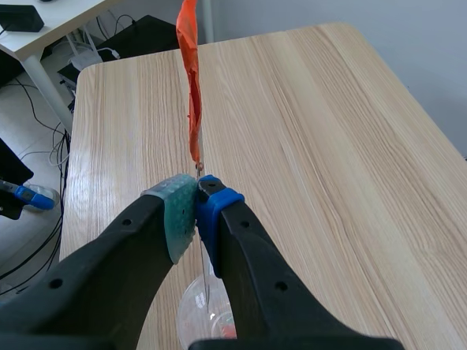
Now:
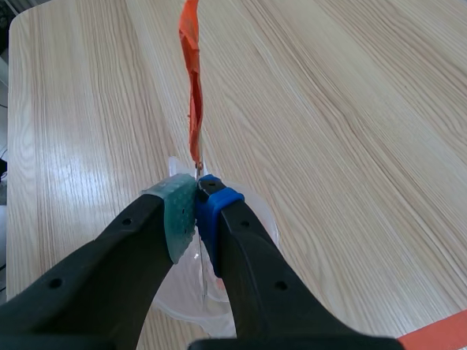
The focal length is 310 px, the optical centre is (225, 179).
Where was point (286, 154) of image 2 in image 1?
[292, 242]
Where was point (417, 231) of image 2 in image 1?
[382, 326]
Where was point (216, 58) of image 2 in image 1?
[247, 146]
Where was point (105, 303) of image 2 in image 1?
on the gripper
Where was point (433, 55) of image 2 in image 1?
[417, 181]
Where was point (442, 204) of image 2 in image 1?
[404, 308]
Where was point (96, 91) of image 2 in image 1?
[146, 153]
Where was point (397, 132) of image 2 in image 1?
[379, 242]
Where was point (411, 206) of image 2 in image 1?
[380, 306]
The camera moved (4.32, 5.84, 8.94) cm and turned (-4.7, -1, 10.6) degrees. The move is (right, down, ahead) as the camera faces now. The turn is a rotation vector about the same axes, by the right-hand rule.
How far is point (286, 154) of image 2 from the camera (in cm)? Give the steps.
Same point in image 1: (292, 242)
Lens distortion: small
Without the rotation = (292, 242) rotated by (4.7, 1, -10.6) degrees = (305, 203)
Shift in y = 203 - 154 = 49 px
Pixels from centre = 203 - 179 = 24 px
Depth = (focal length × move down - pixels from centre × move ahead) / shift = (310 × 5.84 - 24 × 8.94) / 49 = (1810.4 - 214.56) / 49 = 1595.84 / 49 = 32.6 cm
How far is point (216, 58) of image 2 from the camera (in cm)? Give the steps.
Same point in image 1: (247, 146)
Lens distortion: small
Without the rotation = (247, 146) rotated by (4.7, 1, -10.6) degrees = (244, 116)
Shift in y = 116 - 58 = 58 px
Pixels from centre = 116 - 179 = -63 px
Depth = (focal length × move down - pixels from centre × move ahead) / shift = (310 × 5.84 - (-63) × 8.94) / 58 = (1810.4 - (-563.22)) / 58 = 2373.62 / 58 = 40.9 cm
